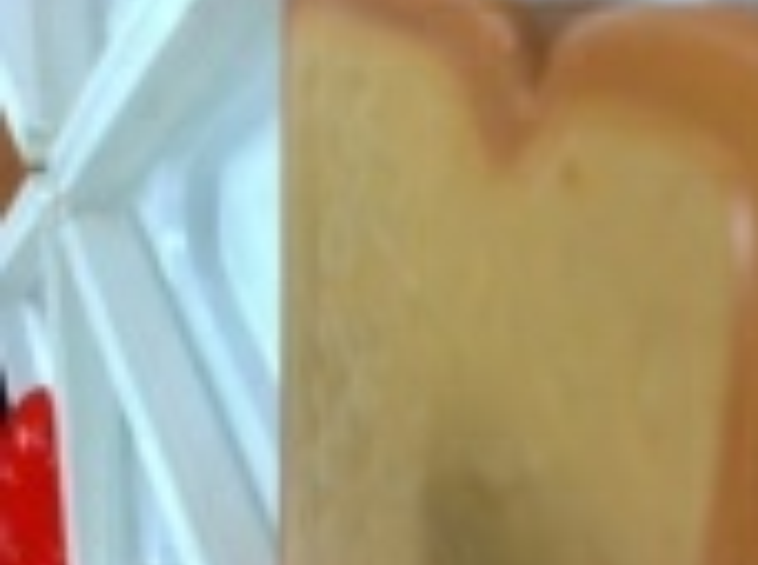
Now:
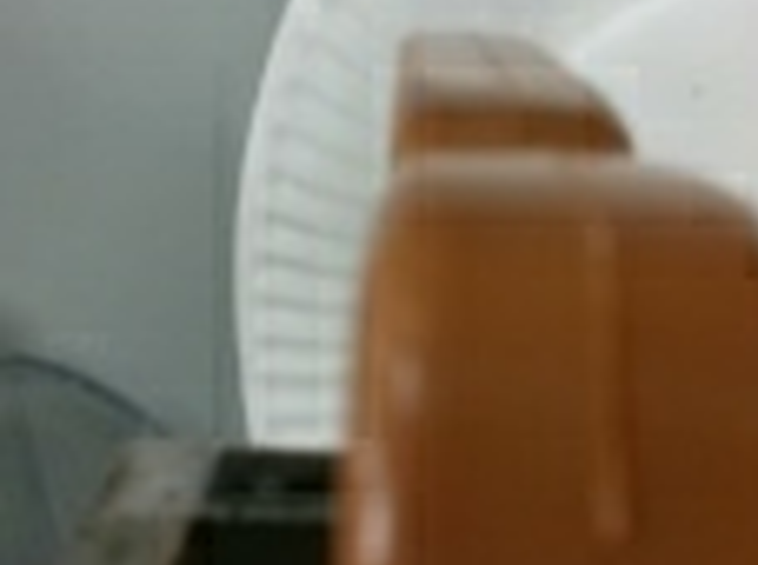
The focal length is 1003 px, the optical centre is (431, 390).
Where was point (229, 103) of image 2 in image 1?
out of view
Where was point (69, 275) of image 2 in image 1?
out of view
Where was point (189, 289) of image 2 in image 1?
out of view
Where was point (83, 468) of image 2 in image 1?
out of view
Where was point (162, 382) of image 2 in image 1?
out of view
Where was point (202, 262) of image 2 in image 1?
out of view
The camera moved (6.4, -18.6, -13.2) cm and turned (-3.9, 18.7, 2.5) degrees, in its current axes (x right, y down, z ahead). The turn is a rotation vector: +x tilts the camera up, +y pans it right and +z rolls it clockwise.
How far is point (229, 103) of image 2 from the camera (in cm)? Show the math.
Match in image 1: out of view, so can't triangulate
Depth ≈ 23.1 cm
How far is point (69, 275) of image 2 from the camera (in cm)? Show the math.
Match in image 1: out of view, so can't triangulate
Depth ≈ 27.5 cm
